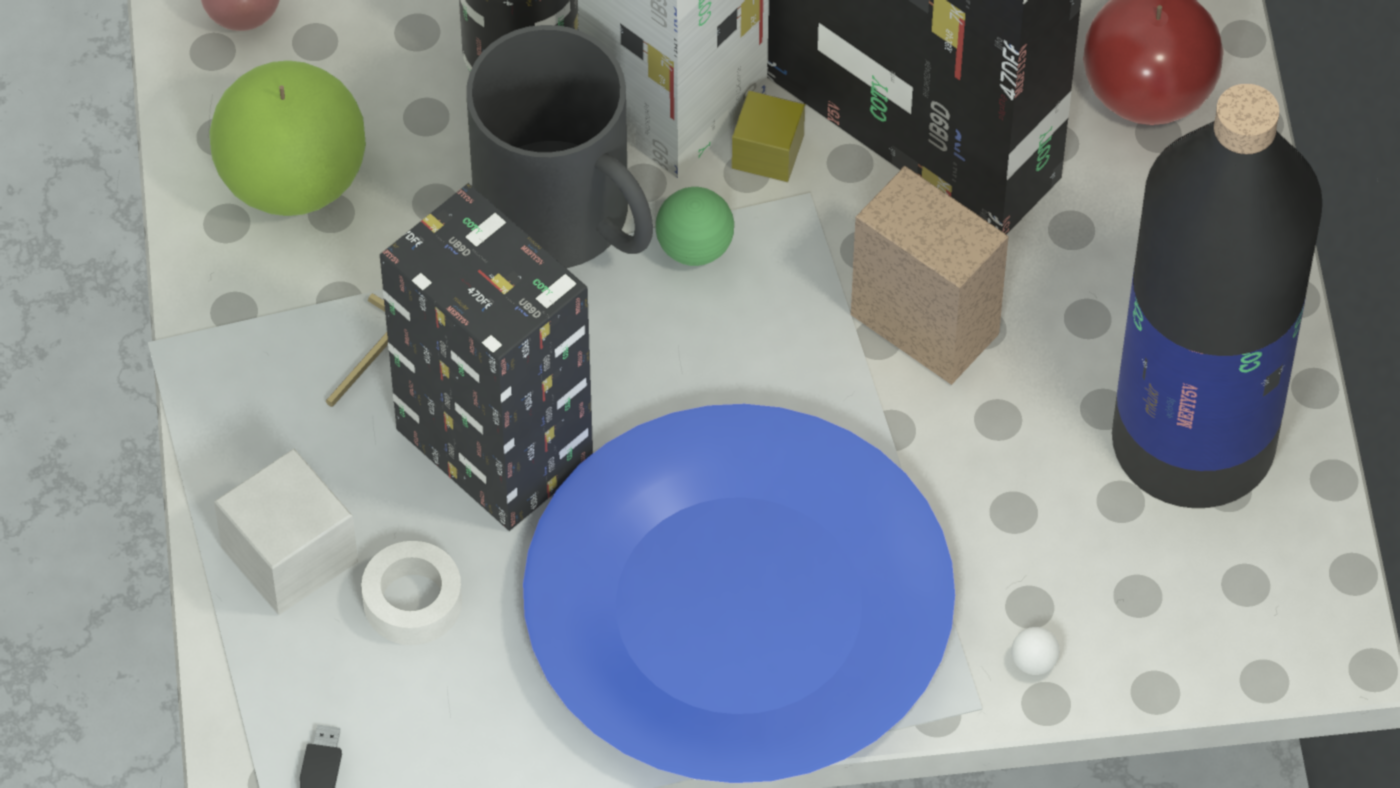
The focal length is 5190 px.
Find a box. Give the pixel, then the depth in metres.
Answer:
[488, 355], 2.584 metres

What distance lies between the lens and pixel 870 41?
9.080 ft

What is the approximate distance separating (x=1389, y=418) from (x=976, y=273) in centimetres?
49.2

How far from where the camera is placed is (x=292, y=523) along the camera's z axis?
2671 millimetres

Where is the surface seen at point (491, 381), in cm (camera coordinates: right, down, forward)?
(-10.5, -0.6, 260.4)

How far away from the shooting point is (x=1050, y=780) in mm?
3518

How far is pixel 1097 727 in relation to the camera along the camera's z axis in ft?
8.763

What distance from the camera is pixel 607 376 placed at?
2777 millimetres

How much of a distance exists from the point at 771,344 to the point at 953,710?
0.240m

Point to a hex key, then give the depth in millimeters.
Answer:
(363, 362), 2775 millimeters

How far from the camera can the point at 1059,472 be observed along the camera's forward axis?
2749mm

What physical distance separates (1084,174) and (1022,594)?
26.6 centimetres

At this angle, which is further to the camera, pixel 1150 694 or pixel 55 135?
pixel 55 135

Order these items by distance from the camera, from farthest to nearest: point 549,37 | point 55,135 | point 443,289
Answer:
point 55,135 > point 549,37 > point 443,289

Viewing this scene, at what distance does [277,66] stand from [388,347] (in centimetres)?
19.8

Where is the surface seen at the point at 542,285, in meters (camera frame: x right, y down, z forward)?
(-0.079, -0.054, 2.599)

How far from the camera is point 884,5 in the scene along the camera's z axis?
273.0 centimetres

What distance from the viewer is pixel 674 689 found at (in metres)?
2.676

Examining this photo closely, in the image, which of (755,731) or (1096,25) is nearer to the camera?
(755,731)
